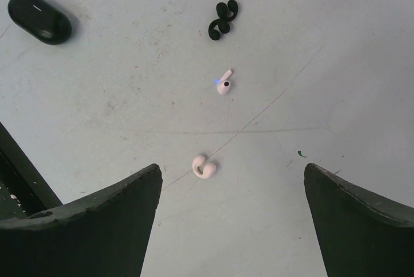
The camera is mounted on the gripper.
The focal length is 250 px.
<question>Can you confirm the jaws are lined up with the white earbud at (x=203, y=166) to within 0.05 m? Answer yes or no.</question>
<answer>no</answer>
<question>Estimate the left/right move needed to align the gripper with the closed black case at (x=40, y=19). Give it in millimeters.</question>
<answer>left: 205 mm</answer>
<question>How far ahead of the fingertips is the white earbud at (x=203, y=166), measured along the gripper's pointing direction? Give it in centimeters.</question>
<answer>8 cm</answer>
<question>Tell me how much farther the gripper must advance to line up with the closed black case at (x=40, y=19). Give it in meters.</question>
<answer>0.18 m</answer>
